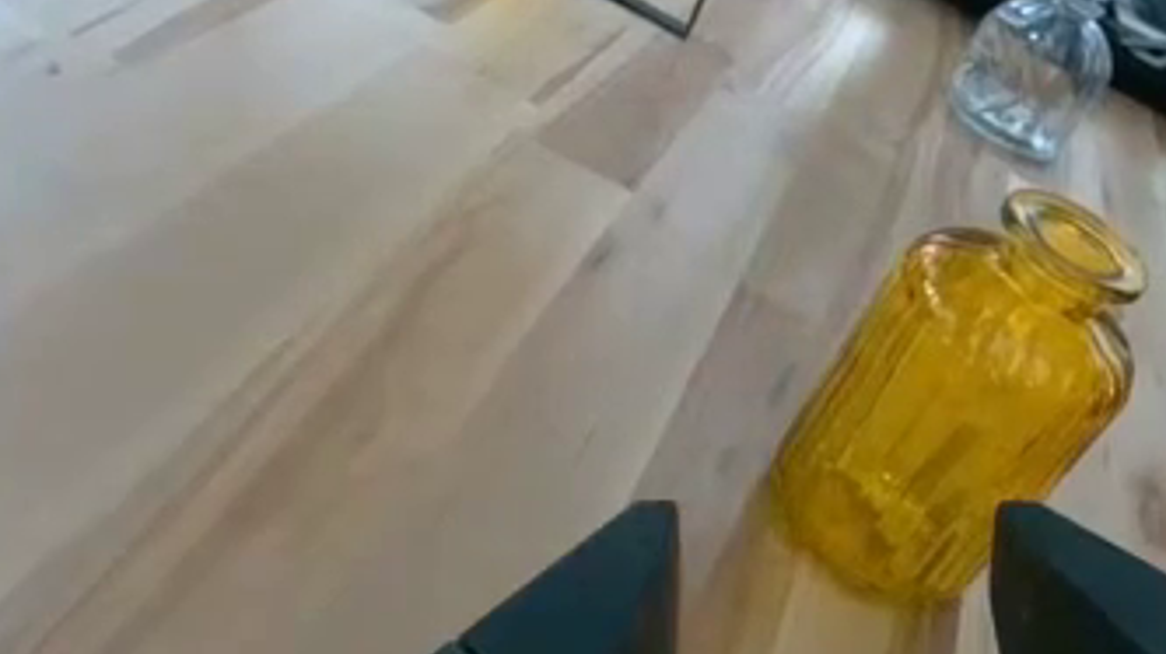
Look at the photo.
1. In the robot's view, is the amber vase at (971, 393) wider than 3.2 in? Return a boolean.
false
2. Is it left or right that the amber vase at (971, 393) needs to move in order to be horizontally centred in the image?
left
